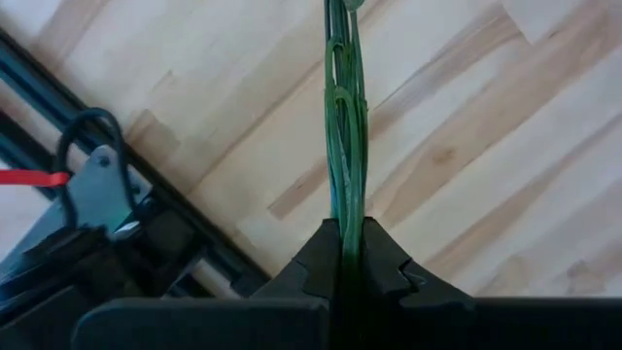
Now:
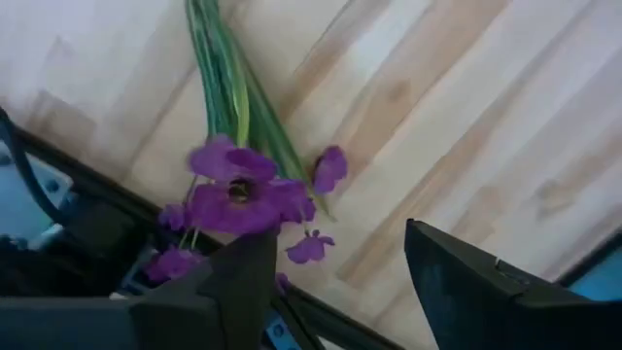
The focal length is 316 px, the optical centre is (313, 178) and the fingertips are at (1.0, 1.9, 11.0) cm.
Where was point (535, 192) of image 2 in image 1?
[566, 272]
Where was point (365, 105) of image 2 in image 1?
[412, 165]
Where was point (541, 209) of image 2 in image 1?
[570, 288]
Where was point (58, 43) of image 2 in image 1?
[169, 74]
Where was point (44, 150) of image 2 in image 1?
[134, 158]
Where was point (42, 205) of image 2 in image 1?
[126, 203]
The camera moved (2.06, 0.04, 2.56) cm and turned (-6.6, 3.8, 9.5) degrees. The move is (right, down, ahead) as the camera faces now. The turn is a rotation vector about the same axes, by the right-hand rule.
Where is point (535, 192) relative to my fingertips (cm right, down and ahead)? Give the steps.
Match in image 1: (566, 272)
Lens distortion: small
Corrected for the turn = (566, 272) rotated by (6.6, -3.8, -9.5) degrees = (537, 192)
Disparity in x = 537 - 535 = 2 px, too small to triangulate
Depth ≈ 26.2 cm
Right of the camera ≈ 18.7 cm
Down from the camera ≈ 1.3 cm
From the fingertips = (right, down, depth) - fingertips = (18.7, 1.3, 26.2) - (1.0, 1.9, 11.0) = (17.7, -0.6, 15.2) cm
Between the fingers? no
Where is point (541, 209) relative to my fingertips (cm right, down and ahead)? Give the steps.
Match in image 1: (570, 288)
Lens distortion: small
Corrected for the turn = (570, 288) rotated by (6.6, -3.8, -9.5) degrees = (542, 206)
Disparity in y = 206 - 209 = -3 px, too small to triangulate
Depth ≈ 26.9 cm
Right of the camera ≈ 19.7 cm
Down from the camera ≈ 2.7 cm
From the fingertips = (right, down, depth) - fingertips = (19.7, 2.7, 26.9) - (1.0, 1.9, 11.0) = (18.7, 0.8, 15.9) cm
Between the fingers? no
